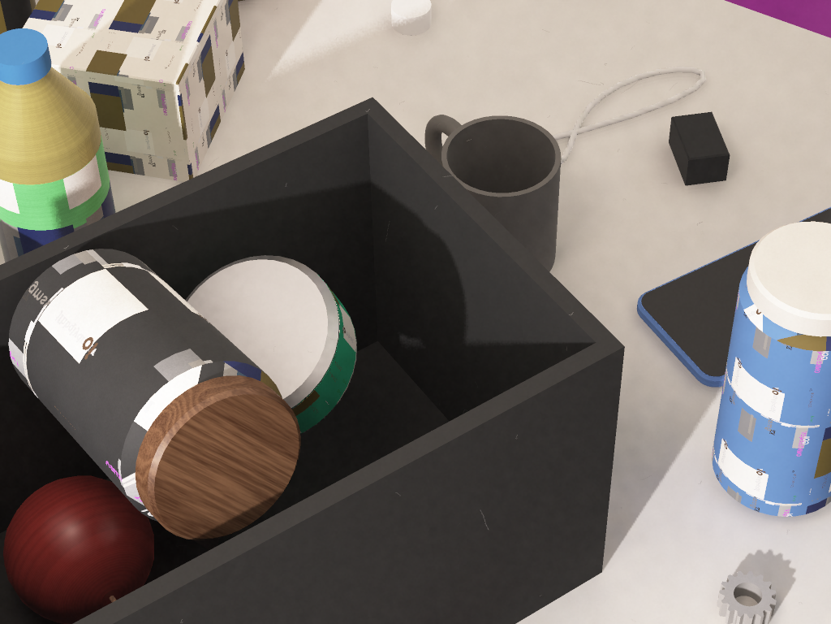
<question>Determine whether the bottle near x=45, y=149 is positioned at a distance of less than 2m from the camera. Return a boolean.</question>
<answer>True</answer>
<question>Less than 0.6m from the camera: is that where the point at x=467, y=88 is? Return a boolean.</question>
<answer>False</answer>
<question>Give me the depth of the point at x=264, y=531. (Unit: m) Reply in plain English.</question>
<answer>From the viewpoint of this photo, the point at x=264, y=531 is 0.744m away.</answer>
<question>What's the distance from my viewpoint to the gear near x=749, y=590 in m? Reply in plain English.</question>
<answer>The gear near x=749, y=590 is at a depth of 0.918m.</answer>
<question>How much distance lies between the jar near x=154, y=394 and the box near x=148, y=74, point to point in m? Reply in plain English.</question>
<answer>Measured in 3D, the distance from the jar near x=154, y=394 to the box near x=148, y=74 is 0.371m.</answer>
